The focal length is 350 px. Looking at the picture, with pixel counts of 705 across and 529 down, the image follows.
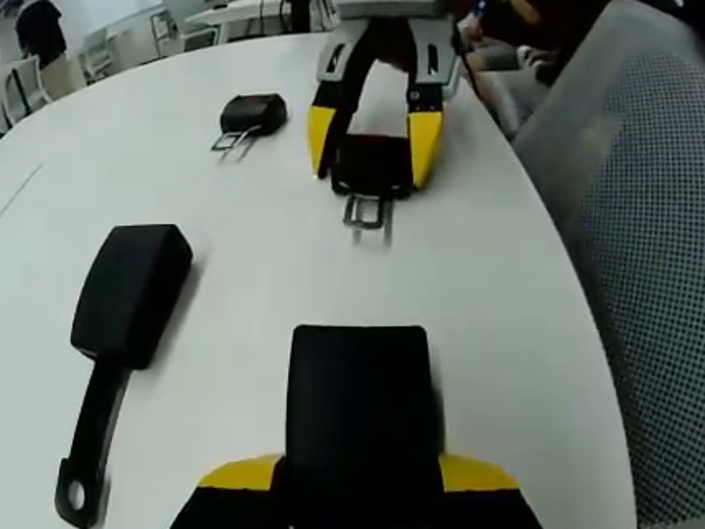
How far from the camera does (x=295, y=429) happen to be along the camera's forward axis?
9.6 centimetres

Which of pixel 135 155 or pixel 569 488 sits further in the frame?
pixel 135 155

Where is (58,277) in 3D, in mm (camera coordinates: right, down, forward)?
(-204, 5, 178)

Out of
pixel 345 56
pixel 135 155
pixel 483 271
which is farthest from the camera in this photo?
pixel 135 155

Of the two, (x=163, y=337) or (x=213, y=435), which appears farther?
(x=163, y=337)

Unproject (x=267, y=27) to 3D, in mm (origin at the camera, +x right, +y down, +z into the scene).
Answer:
(-620, -1770, 2092)

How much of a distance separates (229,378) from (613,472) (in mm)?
176

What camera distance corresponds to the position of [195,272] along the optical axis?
176mm

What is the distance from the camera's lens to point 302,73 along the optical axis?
388 mm

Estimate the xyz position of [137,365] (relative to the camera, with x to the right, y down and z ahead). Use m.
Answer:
(-0.100, 0.045, 0.134)

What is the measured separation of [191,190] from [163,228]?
3.17 inches

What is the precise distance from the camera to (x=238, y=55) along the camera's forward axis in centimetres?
49.7

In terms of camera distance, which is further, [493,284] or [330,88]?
[330,88]

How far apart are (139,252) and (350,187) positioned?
0.125 metres

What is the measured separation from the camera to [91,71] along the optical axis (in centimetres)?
251.1

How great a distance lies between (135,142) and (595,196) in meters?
0.411

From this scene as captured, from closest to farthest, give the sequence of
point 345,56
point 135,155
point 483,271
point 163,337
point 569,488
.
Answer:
point 569,488 → point 163,337 → point 483,271 → point 345,56 → point 135,155

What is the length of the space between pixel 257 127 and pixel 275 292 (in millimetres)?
167

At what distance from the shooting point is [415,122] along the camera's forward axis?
0.665 ft

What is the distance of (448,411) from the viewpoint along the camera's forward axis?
12.7 centimetres

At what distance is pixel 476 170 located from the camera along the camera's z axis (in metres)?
0.236

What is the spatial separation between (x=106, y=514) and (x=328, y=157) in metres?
0.241

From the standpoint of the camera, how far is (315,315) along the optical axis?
6.20 inches
